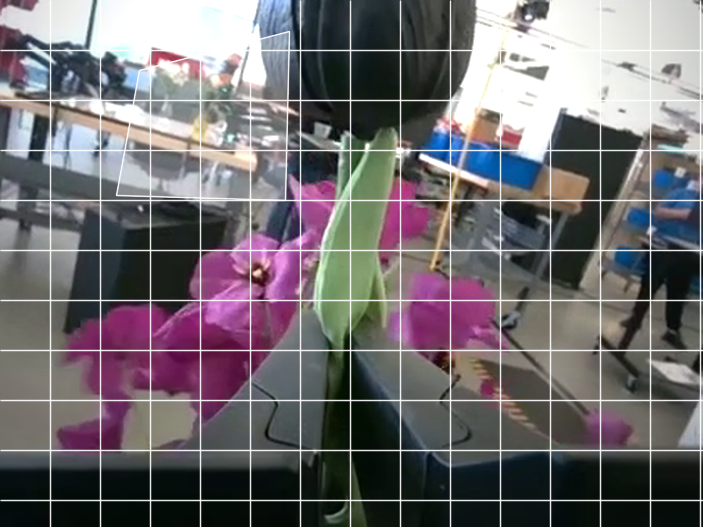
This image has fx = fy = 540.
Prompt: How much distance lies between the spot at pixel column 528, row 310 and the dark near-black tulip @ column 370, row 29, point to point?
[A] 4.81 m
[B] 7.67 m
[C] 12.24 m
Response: A

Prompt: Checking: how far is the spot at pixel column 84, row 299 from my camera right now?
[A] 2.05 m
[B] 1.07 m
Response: A

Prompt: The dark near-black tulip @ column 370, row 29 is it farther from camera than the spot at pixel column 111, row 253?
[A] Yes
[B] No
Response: B

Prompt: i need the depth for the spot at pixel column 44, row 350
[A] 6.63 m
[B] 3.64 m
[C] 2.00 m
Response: C

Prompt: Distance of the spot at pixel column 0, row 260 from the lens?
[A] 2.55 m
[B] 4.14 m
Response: A

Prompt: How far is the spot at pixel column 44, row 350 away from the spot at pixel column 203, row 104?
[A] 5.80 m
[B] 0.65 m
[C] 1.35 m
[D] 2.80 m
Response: C

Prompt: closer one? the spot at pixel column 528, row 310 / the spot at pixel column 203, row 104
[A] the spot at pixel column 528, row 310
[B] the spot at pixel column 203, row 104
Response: B

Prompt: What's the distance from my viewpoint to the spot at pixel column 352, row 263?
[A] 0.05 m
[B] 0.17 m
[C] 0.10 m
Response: C

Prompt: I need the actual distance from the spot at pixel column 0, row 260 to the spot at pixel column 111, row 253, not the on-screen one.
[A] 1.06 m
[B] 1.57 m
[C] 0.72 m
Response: A

